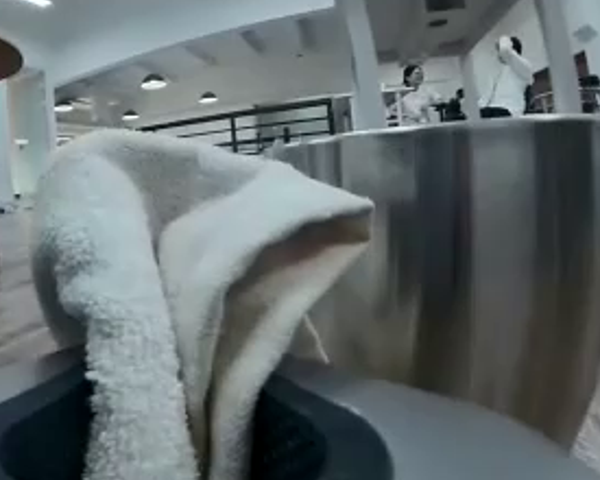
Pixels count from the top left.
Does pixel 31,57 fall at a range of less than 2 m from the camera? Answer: no
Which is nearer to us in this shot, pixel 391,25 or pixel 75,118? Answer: Pretty sure it's pixel 391,25.
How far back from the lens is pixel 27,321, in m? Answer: Roughly 0.51 m.
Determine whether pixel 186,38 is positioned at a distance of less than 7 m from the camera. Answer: yes
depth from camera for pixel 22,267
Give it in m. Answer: Maybe 0.85 m.
